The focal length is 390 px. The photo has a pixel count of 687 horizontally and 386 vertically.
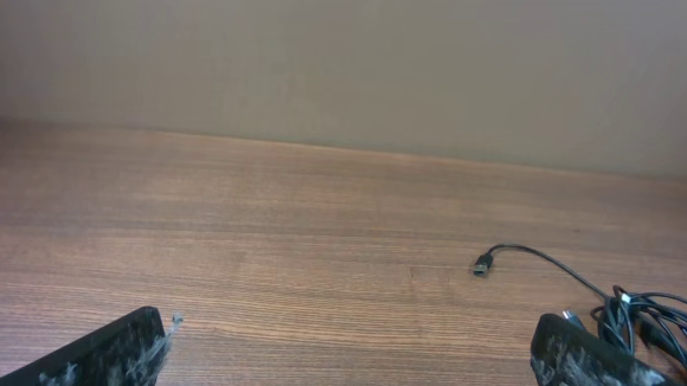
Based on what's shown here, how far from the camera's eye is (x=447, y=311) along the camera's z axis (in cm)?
33.4

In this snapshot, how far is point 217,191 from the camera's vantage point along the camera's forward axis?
47.2 cm

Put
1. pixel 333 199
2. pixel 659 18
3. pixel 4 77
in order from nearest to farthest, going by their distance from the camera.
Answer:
pixel 333 199
pixel 659 18
pixel 4 77

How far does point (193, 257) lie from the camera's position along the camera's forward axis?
365 mm

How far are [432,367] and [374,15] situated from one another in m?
0.454

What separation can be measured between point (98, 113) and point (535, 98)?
0.682 m

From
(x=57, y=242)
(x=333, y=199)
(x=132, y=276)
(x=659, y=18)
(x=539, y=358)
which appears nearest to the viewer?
(x=539, y=358)

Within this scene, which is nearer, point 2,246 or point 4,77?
point 2,246

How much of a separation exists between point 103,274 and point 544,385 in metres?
0.356

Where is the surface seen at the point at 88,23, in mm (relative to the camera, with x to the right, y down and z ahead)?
(-355, -236, 539)

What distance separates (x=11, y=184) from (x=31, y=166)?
4.5 centimetres

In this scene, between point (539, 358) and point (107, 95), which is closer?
point (539, 358)

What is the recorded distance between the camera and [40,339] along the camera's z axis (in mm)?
276

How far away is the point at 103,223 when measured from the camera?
15.59 inches

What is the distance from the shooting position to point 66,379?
6.5 centimetres

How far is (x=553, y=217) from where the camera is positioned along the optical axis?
49.6 centimetres

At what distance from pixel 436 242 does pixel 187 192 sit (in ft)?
0.973

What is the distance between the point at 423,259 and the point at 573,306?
146mm

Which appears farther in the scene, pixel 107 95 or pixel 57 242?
pixel 107 95

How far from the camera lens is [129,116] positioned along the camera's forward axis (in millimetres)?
605

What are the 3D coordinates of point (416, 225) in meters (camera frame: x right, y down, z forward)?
(0.085, 0.038, 0.448)

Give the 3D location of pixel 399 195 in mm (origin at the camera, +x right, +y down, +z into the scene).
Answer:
(74, 4, 503)

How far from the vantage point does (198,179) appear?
49.0 cm
